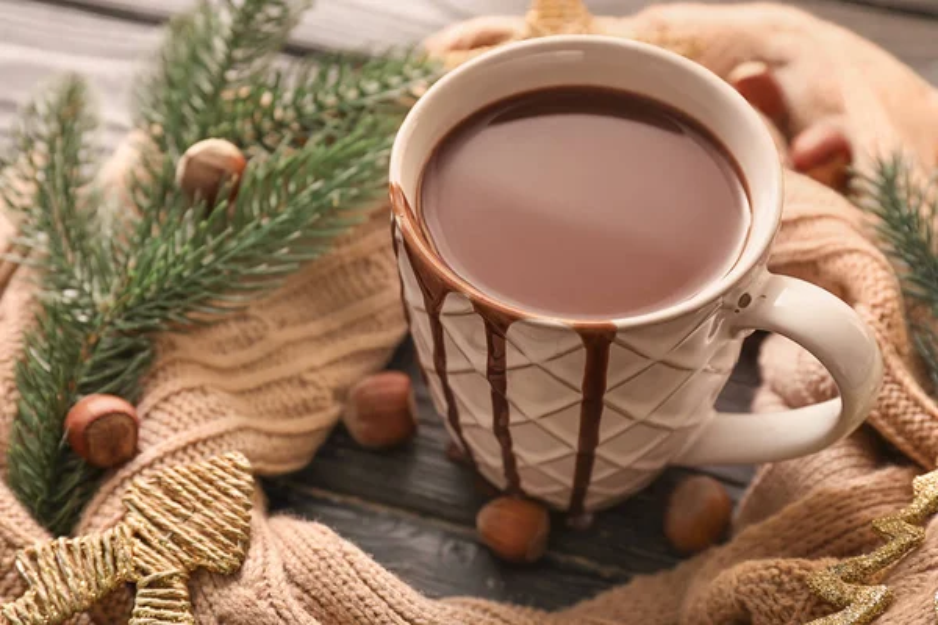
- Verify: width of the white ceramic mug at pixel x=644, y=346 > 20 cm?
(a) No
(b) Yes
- (a)
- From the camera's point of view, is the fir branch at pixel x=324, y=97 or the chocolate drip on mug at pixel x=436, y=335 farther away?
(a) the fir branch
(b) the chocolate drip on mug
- (a)
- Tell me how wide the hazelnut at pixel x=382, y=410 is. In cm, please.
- 2.0 cm.
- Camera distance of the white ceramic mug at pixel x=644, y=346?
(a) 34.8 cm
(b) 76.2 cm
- (a)
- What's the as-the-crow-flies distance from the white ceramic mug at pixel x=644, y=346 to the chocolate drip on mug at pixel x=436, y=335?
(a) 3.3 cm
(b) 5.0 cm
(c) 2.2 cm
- (b)
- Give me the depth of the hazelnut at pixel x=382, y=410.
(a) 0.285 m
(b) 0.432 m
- (b)
